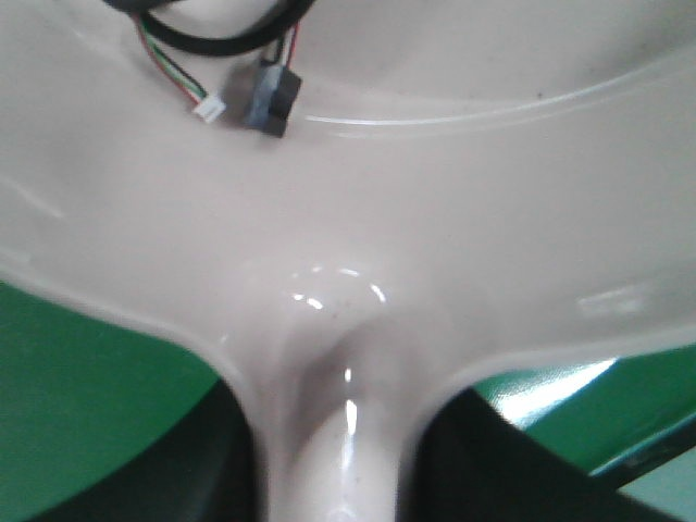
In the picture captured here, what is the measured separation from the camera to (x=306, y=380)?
0.112 m

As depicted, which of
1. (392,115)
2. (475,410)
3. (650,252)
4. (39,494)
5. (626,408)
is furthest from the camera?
(39,494)

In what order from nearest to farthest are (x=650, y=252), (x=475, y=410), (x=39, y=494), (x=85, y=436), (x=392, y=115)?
(x=475, y=410)
(x=650, y=252)
(x=392, y=115)
(x=85, y=436)
(x=39, y=494)

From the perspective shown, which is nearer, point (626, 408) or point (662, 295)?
point (662, 295)

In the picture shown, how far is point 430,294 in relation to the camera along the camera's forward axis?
123 mm

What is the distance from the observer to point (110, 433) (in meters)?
0.247

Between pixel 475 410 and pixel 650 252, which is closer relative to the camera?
pixel 475 410

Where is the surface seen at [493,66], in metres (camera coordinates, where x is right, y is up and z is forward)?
(0.038, 0.041, 0.128)

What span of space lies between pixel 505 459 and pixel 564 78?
0.311 feet

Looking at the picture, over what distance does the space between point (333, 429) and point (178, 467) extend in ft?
0.121

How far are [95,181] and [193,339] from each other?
0.042m

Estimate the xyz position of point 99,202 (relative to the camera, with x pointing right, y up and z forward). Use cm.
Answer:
(-5.2, 0.8, 12.1)

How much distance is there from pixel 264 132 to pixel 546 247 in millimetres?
70

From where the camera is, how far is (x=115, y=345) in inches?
8.27

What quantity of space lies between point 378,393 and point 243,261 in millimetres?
44

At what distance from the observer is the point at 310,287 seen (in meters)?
0.128

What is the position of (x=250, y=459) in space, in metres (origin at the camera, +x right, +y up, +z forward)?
(-0.013, -0.034, 0.083)

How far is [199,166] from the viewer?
0.130 meters

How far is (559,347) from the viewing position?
0.152 meters

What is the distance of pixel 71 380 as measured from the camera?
0.743 feet

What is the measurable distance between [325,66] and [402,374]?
0.075m

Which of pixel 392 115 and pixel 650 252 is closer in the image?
pixel 650 252

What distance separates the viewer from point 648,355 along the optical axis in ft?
0.596
